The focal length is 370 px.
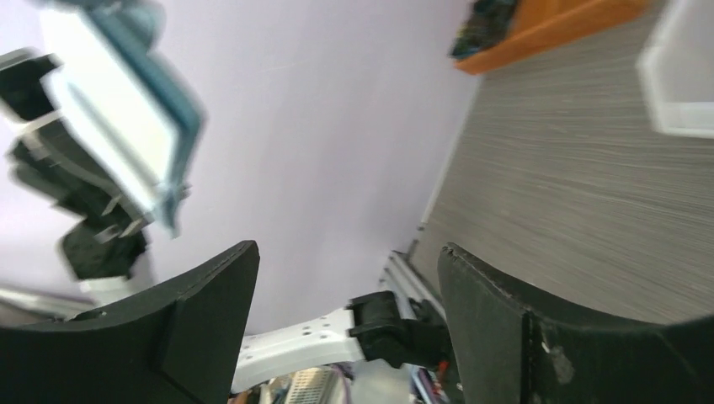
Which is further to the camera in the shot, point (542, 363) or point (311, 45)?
point (311, 45)

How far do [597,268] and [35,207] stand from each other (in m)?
0.893

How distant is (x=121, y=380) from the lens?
0.206ft

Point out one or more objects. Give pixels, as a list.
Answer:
- holder (118, 126)

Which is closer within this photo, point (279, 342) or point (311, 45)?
point (279, 342)

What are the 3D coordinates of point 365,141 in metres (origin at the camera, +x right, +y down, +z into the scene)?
(0.028, -0.136, 0.768)

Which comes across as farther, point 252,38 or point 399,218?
point 399,218

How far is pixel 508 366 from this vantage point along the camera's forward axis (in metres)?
0.084

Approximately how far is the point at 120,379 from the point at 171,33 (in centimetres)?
73.3

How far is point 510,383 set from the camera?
0.083 meters

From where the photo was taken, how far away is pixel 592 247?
36.8 cm

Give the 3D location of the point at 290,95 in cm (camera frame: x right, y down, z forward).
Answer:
(-12.1, -21.8, 71.4)

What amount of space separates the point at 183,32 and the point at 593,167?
67.8 cm

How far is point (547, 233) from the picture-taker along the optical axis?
0.429 metres

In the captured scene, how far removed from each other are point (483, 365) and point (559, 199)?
1.292ft

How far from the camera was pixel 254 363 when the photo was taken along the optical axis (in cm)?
49.3

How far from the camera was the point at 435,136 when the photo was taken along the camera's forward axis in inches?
31.28

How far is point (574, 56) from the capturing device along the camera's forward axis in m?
0.477
